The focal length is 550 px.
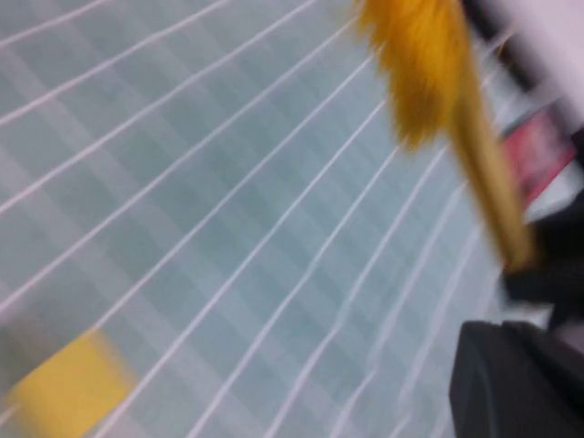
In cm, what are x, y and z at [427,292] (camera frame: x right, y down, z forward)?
(11.8, 6.5, 48.6)

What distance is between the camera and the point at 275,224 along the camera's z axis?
0.41m

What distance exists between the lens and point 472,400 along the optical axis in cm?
10.0

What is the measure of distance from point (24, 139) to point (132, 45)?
0.12 m

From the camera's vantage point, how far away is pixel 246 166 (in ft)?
1.36

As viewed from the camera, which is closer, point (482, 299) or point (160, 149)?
point (160, 149)

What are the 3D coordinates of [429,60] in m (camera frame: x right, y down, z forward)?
(0.046, -0.053, 0.189)

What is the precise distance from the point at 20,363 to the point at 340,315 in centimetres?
21.9

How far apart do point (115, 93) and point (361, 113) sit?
24.5 cm

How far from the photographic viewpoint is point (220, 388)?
327 millimetres

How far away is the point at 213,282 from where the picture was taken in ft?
1.16

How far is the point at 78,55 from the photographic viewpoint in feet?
1.20

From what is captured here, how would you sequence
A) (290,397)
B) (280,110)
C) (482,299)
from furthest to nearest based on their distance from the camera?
(482,299)
(280,110)
(290,397)

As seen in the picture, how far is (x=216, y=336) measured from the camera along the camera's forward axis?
1.116 feet

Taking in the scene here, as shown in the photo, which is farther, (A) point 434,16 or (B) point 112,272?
(B) point 112,272

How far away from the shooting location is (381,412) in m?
0.40

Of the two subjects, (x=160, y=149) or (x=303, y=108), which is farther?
(x=303, y=108)

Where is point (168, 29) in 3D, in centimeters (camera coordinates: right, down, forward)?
(-9.3, -14.2, 42.2)

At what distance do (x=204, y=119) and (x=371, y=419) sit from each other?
24.5 cm

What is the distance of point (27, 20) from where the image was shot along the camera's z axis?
35.4 cm

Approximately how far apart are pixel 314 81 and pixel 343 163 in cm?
8.3

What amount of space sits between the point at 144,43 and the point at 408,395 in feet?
1.06

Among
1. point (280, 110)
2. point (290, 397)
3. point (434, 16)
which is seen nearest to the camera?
point (434, 16)
